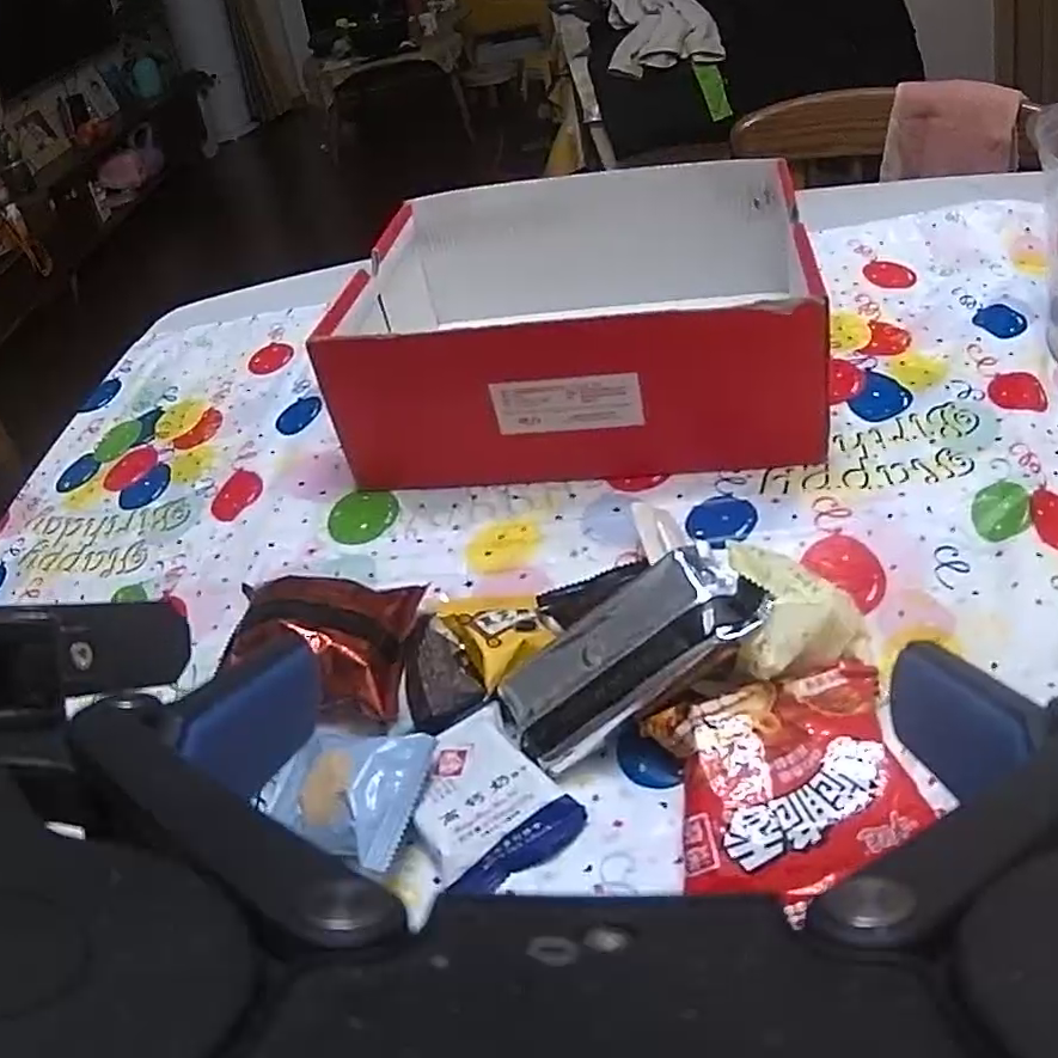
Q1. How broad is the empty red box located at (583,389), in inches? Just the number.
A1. 10.9

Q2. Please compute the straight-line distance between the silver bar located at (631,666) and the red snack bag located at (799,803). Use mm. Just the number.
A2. 87

